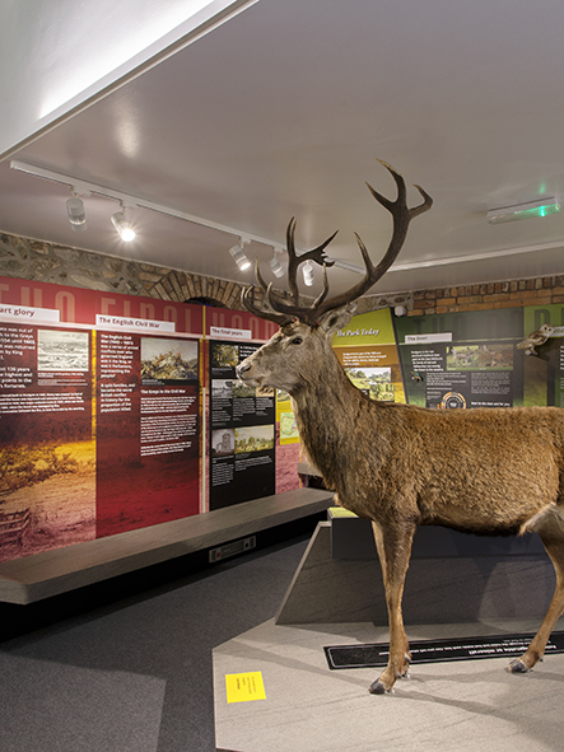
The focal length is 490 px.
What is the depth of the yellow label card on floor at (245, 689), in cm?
205.3
